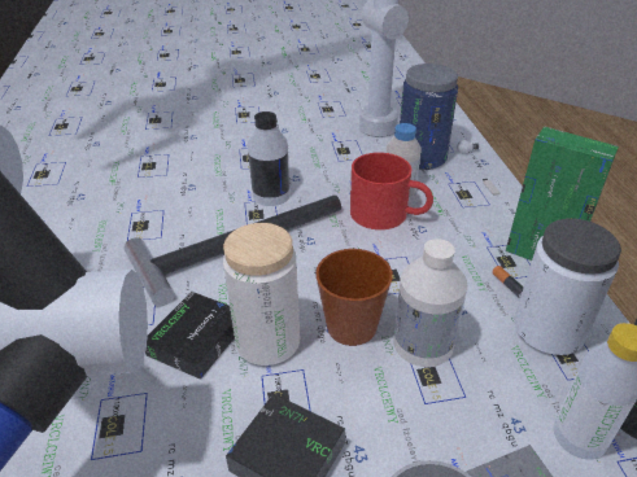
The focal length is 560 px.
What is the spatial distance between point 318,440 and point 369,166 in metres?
0.426

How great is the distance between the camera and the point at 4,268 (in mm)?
381

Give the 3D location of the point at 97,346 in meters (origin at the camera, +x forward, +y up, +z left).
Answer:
(0.388, -0.074, 0.149)

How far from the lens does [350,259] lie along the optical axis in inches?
24.55

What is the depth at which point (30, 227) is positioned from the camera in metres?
0.394

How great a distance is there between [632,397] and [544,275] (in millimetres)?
146

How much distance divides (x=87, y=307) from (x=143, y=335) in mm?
67

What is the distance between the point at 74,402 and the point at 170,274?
19.5 centimetres

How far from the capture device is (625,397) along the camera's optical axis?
444 mm

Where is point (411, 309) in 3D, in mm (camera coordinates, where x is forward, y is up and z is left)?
(551, -71, -94)

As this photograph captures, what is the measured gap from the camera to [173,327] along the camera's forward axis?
61.1 centimetres

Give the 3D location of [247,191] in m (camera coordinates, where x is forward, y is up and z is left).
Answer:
(0.859, 0.072, 0.108)

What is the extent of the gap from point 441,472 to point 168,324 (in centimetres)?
33.1

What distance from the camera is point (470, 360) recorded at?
0.599 m

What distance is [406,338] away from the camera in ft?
1.906

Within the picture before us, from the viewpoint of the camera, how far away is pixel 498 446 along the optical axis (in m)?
0.519

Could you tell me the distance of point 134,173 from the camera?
0.900m
